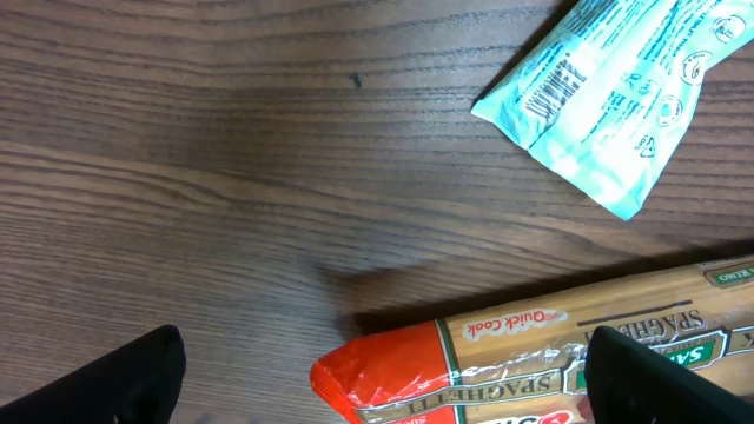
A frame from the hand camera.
Operator: fingertips to the crinkled wipes packet seen at (593, 104), full move in tool frame pls
Answer in centimetres. Answer in JSON. Count left and up and forward as positive.
Robot: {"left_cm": -9.0, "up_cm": 4.3, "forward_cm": 9.2}
Operator: What translation, sideways and vertical only, points the jaws at the spaghetti packet seen at (483, 366) (centimetres)? Answer in JSON. Positive means left and up.
Robot: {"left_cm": -5.1, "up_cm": -7.3}
Operator: What is the depth value of the spaghetti packet seen at (483, 366) (centimetres)? Answer in JSON.
Robot: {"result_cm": 18.1}
